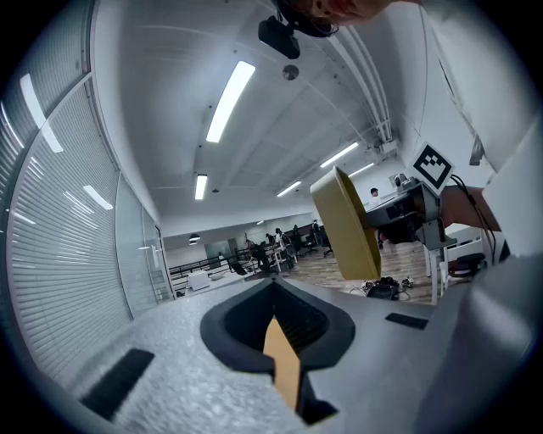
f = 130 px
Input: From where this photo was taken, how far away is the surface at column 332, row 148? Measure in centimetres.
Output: The camera is 415.5 centimetres from the surface at column 332, row 148.
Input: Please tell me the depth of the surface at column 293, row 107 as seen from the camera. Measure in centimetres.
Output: That's 230.7 centimetres.
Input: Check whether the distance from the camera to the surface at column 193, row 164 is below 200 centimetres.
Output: no
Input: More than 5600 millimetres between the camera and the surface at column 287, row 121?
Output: no
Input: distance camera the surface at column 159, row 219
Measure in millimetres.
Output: The surface at column 159, row 219 sits about 3269 millimetres away.
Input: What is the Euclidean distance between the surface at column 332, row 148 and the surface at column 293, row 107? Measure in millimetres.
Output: About 2543 millimetres, straight-line.
